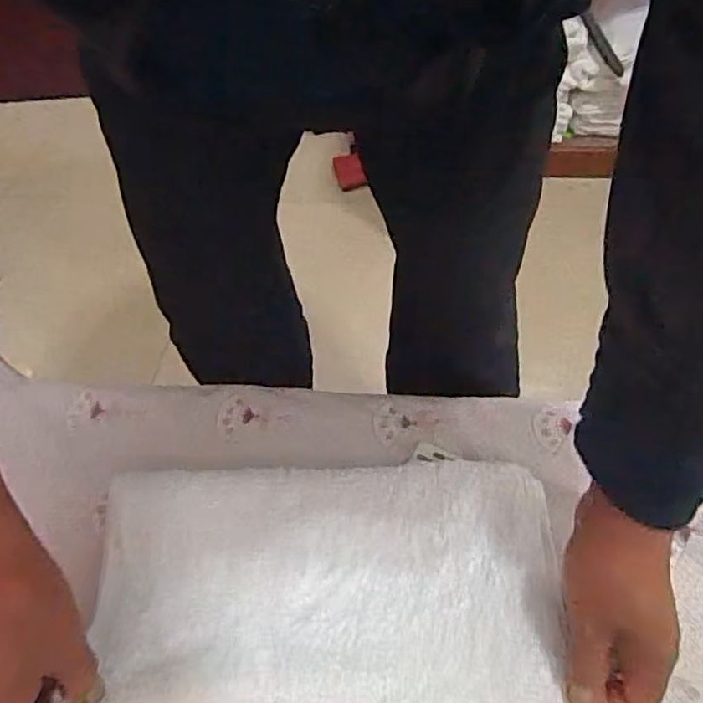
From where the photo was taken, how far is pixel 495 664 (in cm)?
42.8

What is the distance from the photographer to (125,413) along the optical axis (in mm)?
631

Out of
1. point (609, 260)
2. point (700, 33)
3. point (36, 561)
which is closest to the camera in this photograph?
point (700, 33)

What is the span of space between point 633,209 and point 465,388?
0.368m

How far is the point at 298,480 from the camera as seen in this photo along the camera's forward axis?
517 mm

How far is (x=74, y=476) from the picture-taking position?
2.018 feet

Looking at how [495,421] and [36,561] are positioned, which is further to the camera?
[495,421]

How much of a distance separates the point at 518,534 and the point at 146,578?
0.278 m

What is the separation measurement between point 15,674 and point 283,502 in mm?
202

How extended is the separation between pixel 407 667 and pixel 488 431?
22.5 cm

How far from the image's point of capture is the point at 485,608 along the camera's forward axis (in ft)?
1.480

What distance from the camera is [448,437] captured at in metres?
0.585

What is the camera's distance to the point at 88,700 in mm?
415

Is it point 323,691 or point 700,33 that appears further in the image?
point 323,691

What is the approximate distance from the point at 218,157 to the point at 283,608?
39.9cm

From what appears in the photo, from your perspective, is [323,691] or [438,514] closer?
[323,691]

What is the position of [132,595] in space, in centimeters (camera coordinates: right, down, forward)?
(-15.8, 17.6, 47.3)

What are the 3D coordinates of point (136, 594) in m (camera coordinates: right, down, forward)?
(-0.155, 0.176, 0.473)

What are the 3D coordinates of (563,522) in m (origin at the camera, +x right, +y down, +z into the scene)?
(0.179, 0.144, 0.533)

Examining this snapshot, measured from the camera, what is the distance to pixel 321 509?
1.654 ft

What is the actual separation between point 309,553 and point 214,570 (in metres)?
0.070

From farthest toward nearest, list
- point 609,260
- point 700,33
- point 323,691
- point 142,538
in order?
1. point 142,538
2. point 323,691
3. point 609,260
4. point 700,33

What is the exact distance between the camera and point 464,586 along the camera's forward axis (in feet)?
1.518
